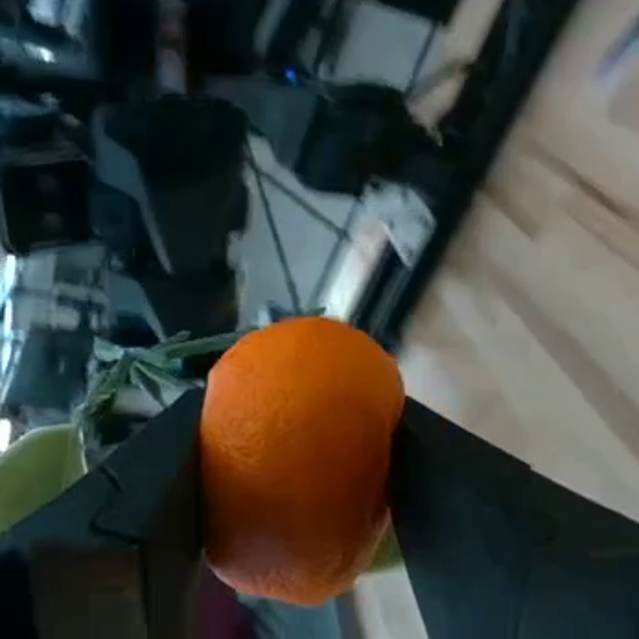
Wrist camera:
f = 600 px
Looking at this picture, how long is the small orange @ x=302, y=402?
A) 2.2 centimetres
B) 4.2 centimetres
B) 4.2 centimetres
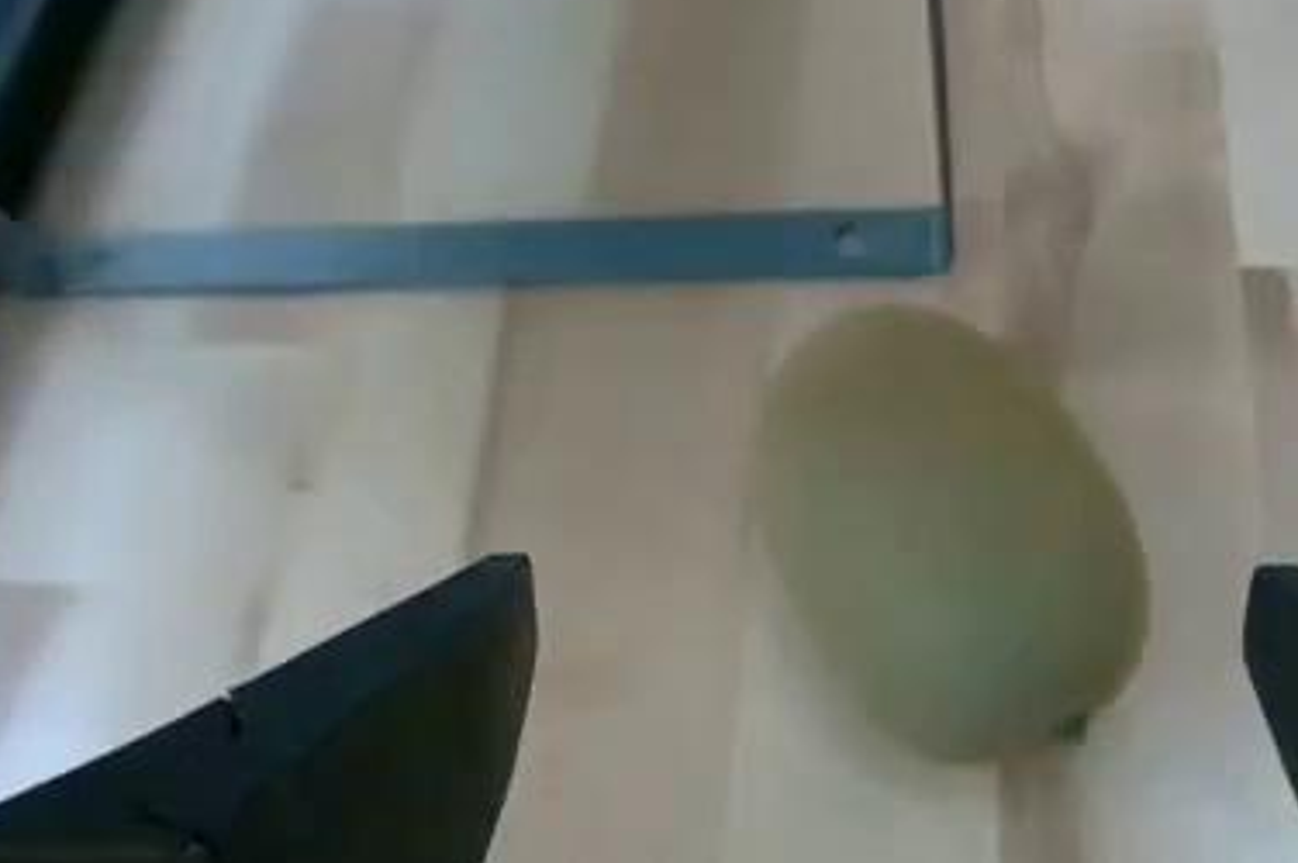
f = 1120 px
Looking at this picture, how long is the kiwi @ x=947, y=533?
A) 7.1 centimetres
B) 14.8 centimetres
A) 7.1 centimetres
